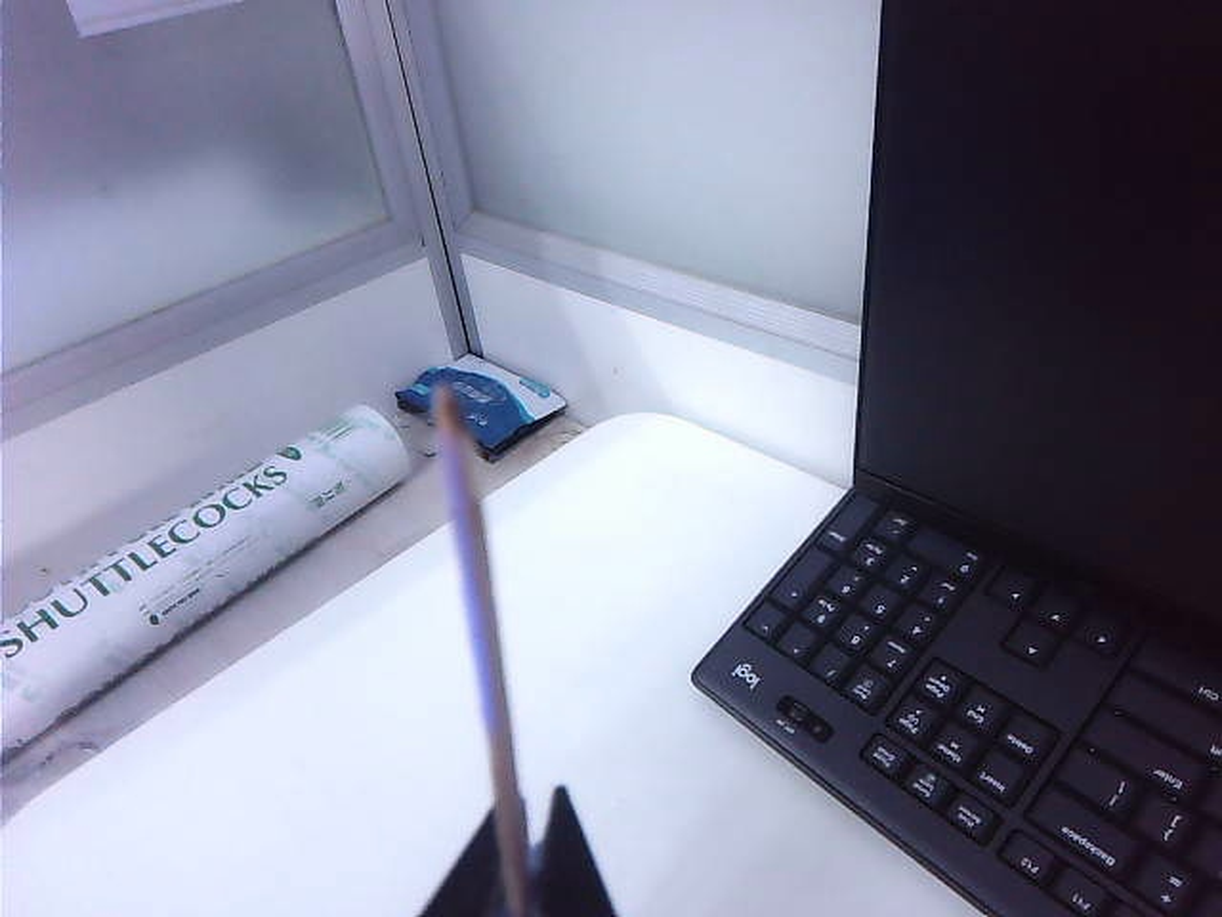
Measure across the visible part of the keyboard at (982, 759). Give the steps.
True size: about 14.1 cm
Edge pixels: (911, 852), (1111, 594)
Size in pixels = sqrt((1111 - 911)^2 + (852 - 594)^2) = 326 px
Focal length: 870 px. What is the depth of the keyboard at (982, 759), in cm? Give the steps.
Distance = focal length * true size / size in pixels = 870 * 14.1 / 326 = 37.6 cm
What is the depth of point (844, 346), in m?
0.500
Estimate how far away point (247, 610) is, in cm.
56.9
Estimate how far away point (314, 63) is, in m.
0.605
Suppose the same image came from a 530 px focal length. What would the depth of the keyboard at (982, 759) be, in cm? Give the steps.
Distance = focal length * true size / size in pixels = 530 * 14.1 / 326 = 22.9 cm
